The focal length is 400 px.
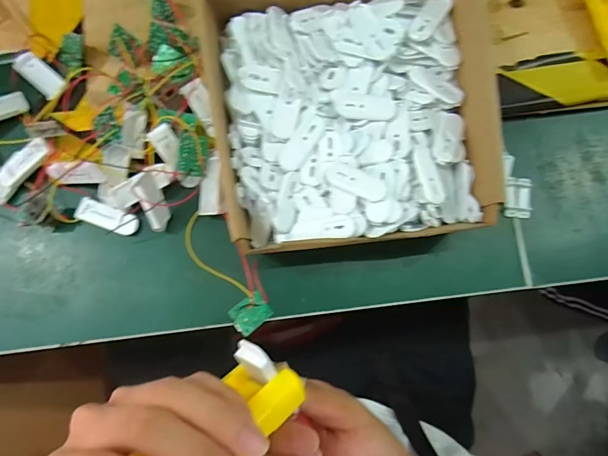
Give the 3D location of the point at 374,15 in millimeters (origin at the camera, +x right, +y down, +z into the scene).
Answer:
(55, -168, 341)

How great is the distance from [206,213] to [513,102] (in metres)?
0.301

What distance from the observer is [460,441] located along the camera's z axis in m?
0.487

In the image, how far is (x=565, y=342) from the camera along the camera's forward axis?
105.5cm

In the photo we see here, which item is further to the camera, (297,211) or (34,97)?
(34,97)

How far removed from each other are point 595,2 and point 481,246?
0.793 feet

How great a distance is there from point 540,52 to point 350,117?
0.637 ft

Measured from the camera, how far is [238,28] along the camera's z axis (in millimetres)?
330

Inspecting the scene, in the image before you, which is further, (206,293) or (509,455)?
(509,455)

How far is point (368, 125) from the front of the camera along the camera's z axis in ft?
1.118

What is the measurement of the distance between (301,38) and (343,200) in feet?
0.438

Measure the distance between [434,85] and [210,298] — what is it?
266 mm

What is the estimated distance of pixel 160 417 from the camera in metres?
0.150

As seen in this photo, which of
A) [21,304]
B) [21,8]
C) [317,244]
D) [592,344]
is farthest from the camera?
[592,344]

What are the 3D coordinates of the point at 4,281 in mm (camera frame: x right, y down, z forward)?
(-277, 50, 358)

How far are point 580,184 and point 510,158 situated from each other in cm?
6.8

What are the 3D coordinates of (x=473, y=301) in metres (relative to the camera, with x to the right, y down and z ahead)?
(0.441, 0.197, 1.044)

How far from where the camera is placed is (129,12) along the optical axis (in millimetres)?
401

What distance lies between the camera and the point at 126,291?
0.356 m

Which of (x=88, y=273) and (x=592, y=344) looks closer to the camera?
(x=88, y=273)

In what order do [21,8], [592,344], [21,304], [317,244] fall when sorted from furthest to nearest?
[592,344], [21,8], [21,304], [317,244]

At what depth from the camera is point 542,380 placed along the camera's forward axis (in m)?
1.072

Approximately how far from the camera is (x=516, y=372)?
1076 mm
